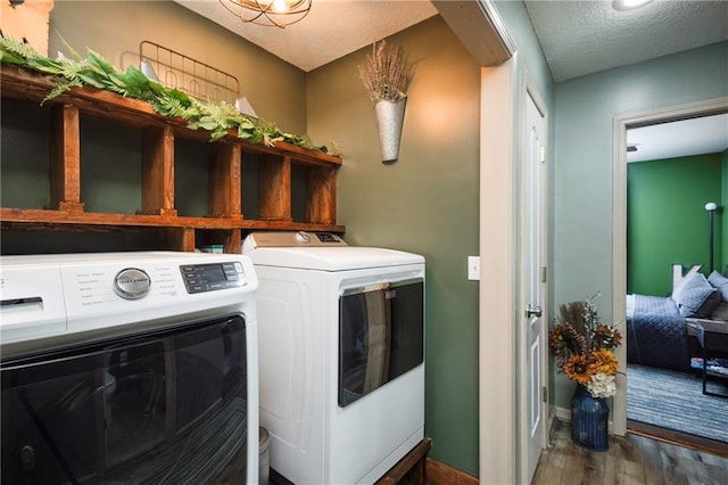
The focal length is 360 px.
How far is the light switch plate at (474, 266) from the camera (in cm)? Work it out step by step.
Opposite edges: (473, 255), (473, 280)
True span: about 12.4 cm
Apparent span = 280 - 255 = 25 px
Distance = focal length * true span / apparent span = 360 * 12.4 / 25 = 178.6 cm
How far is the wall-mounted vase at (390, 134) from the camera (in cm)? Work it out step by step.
Opposite edges: (385, 99), (394, 162)
True span: about 35.8 cm
Apparent span = sqrt((394 - 385)^2 + (162 - 99)^2) = 64 px
Distance = focal length * true span / apparent span = 360 * 35.8 / 64 = 201.4 cm
